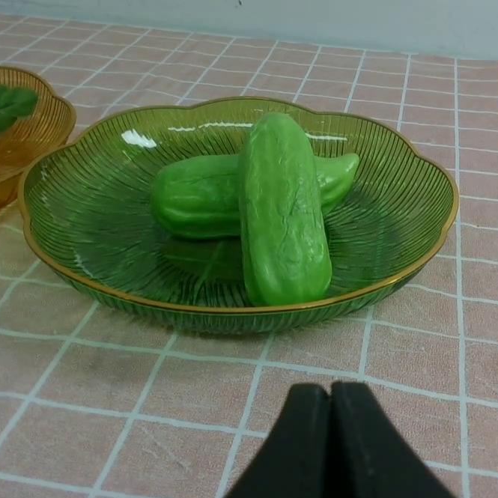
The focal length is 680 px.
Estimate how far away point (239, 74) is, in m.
0.661
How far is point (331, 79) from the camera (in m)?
0.658
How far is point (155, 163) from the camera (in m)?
0.469
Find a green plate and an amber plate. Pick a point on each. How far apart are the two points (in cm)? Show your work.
Green plate: pixel (158, 276), depth ≈ 37.8 cm
Amber plate: pixel (1, 154), depth ≈ 48.7 cm
Offset across the image ≈ 15.9 cm
Depth offset = 48.7 - 37.8 = 10.9 cm
Total distance = √(offset across the image² + depth offset²) = √(15.9² + 10.9²) = 19.3 cm
